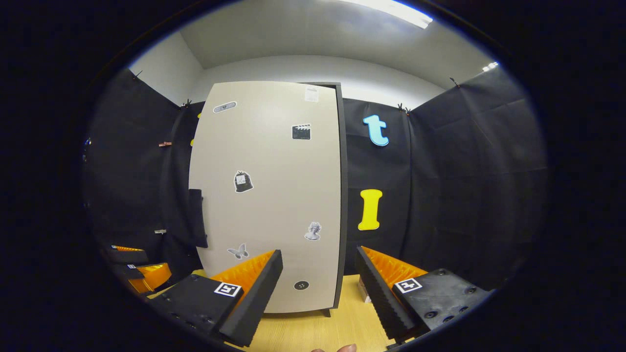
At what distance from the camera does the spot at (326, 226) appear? It's about 0.354 m away.
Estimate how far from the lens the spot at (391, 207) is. That's 0.981 m.
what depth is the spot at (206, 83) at Roughly 0.862 m.
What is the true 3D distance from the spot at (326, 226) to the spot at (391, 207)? Best guess: 0.814 m.
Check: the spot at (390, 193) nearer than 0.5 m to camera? no
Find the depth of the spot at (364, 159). 1.005 m or so.
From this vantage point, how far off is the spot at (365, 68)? Somewhere near 1.150 m.
